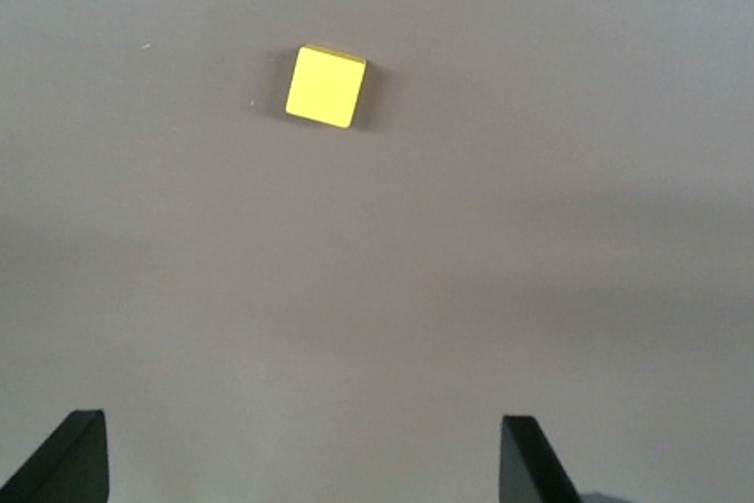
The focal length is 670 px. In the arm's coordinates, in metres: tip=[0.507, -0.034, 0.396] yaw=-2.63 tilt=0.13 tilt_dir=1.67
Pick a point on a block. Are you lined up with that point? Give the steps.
Block: pixel (326, 87)
Spot straight below the gripper: (362, 146)
Gap right in the image ~ -0.024 m
Gap up in the image ~ 0.053 m
Image right, in the arm's axes = (cos(yaw), sin(yaw)) = (cos(-2.63), sin(-2.63)) = (-0.872, -0.490)
Image up, in the arm's axes = (-sin(yaw), cos(yaw)) = (0.490, -0.872)
Move = gap right * image right + gap up * image up = -0.024 * (-0.872, -0.490) + 0.053 * (0.490, -0.872) = (0.047, -0.034) m
Target = tip + move = (0.507, -0.034) + (0.047, -0.034) = (0.554, -0.068) m
Distance to move = sqrt(0.047**2 + (-0.034)**2) = 0.058 m
Lined up (within 0.02 m)? 0.058 >= 0.02, so no
